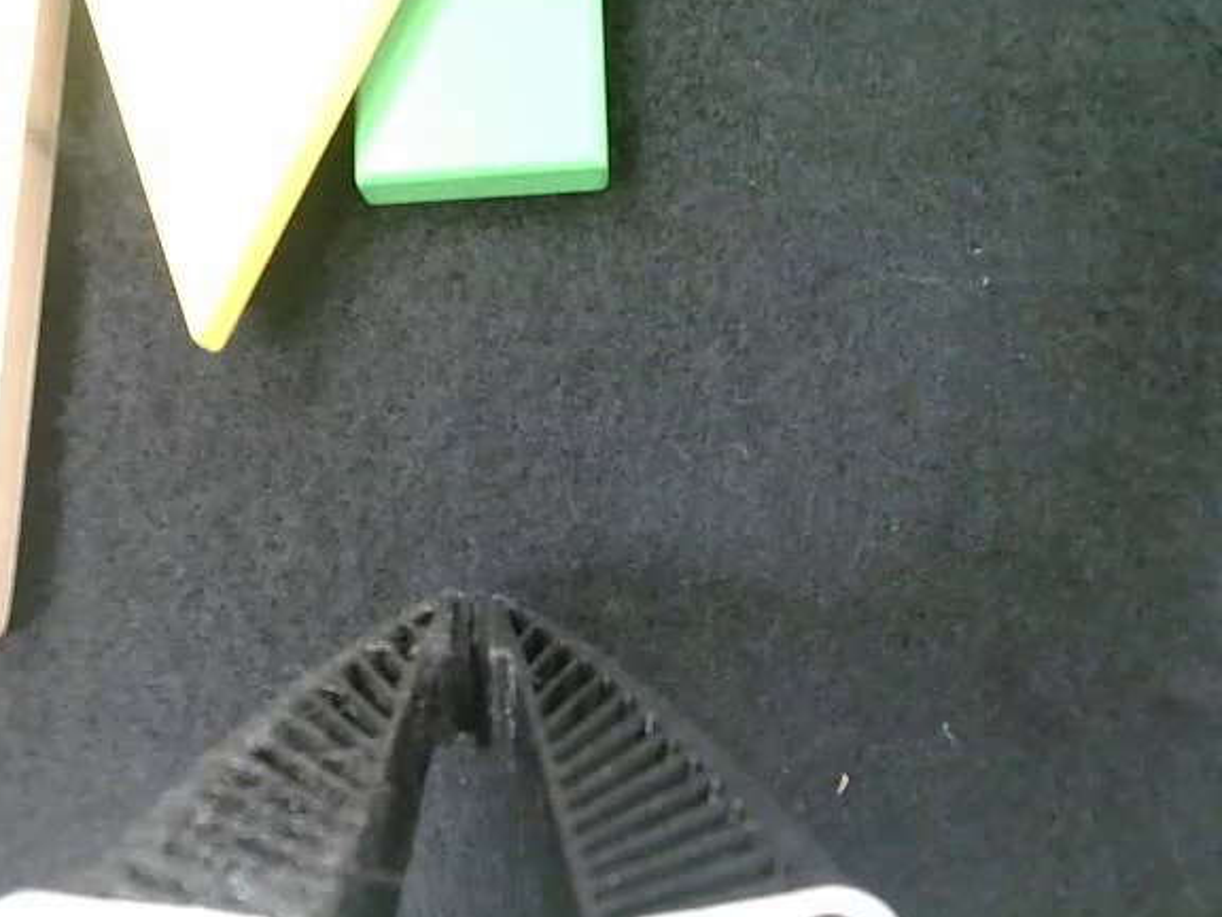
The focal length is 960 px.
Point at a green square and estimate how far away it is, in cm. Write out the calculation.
Location: (484, 88)
Edge pixels: (355, 98), (607, 98)
Size in the image = 607 - 355 = 252 px
True size: about 3.7 cm
Depth = focal length * true size / size in the image = 960 * 3.7 / 252 = 14.1 cm
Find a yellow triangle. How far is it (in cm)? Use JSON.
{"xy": [228, 119], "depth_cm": 13.9}
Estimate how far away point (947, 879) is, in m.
0.14
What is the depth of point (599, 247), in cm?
14.5
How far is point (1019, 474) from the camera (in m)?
0.14
